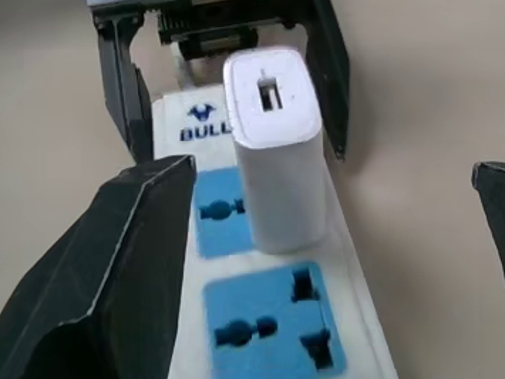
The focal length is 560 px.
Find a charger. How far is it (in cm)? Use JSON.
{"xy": [276, 148], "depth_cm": 13.7}
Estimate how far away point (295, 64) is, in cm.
15.5
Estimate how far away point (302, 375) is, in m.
0.138
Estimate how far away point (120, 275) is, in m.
0.063
